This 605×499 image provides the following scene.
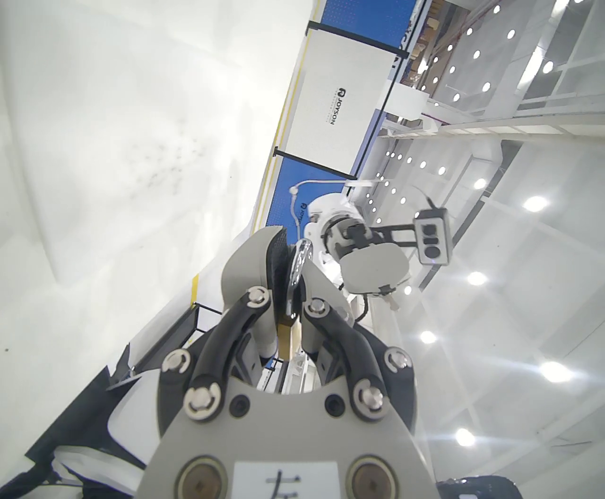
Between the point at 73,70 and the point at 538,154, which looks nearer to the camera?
the point at 73,70

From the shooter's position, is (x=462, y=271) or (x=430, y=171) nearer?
(x=462, y=271)

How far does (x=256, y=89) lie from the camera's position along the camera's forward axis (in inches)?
15.53

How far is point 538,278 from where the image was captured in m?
5.192

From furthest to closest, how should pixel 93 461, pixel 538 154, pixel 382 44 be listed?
pixel 538 154 > pixel 382 44 > pixel 93 461

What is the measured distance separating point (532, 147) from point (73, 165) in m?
9.469

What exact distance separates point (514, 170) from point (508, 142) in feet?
3.617

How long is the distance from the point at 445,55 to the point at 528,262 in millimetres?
8864

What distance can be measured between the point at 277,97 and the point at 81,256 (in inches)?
20.01

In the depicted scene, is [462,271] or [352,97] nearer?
[352,97]

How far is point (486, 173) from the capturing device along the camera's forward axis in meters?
7.014

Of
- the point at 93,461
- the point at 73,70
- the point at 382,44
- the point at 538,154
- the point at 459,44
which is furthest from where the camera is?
the point at 459,44

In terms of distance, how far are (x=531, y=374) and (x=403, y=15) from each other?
7.597 metres

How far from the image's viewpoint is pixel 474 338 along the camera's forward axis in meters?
6.216

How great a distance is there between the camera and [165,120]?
0.224m

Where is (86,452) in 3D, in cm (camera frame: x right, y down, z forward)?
(-40.9, 39.7, 39.4)

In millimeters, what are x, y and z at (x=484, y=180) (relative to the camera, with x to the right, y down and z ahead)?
(6163, -2273, 7030)

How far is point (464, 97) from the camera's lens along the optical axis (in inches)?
297.44

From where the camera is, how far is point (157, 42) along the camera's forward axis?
6.92 inches

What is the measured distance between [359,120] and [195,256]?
2995 mm

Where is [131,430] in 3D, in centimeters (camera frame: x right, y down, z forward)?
(-31.6, 34.9, 41.1)

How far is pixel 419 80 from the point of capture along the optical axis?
908.0 centimetres

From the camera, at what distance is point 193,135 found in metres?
0.278
